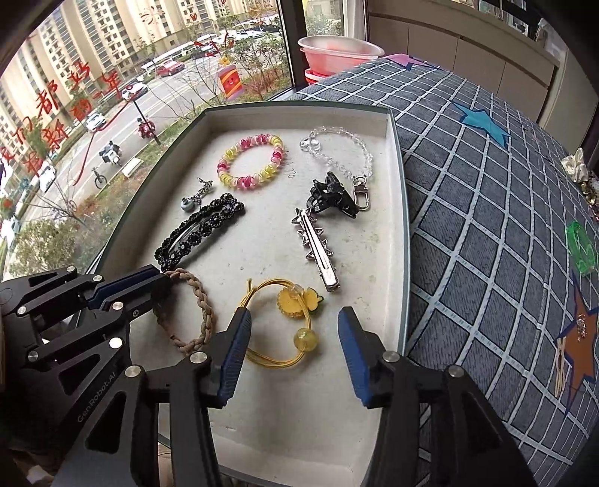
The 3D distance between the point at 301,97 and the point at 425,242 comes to 24.8 centimeters.
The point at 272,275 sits 14.6 centimeters from the camera.
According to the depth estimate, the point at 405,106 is 23.4 centimeters from the camera.
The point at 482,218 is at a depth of 14.8 centimeters.
